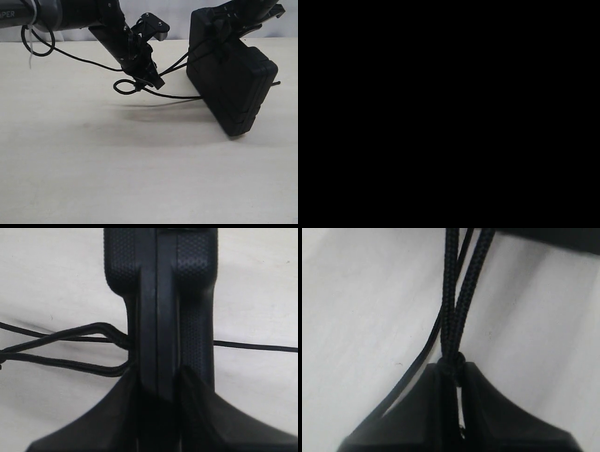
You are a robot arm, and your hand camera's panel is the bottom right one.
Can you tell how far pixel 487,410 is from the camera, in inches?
2.8
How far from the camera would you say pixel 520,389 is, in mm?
233
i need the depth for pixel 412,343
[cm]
23.8
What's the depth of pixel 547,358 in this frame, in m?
0.238
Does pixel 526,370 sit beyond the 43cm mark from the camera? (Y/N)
N.
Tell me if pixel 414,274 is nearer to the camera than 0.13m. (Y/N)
N.
